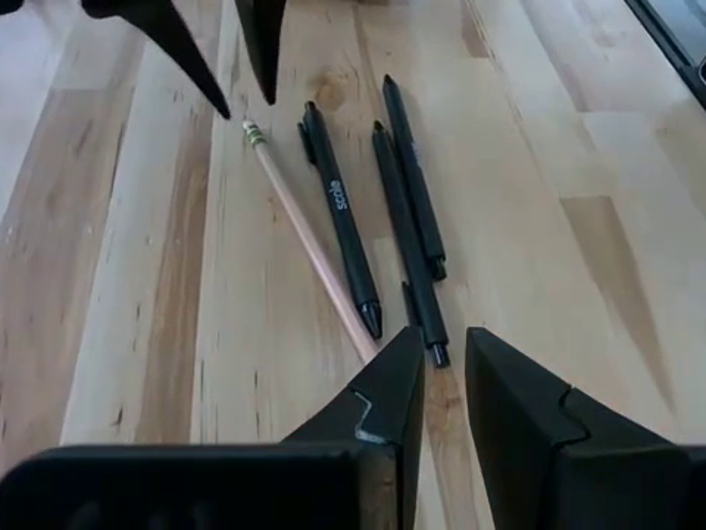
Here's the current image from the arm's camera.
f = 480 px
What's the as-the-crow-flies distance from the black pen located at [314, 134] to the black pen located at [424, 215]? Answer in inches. Approx. 3.0 inches.
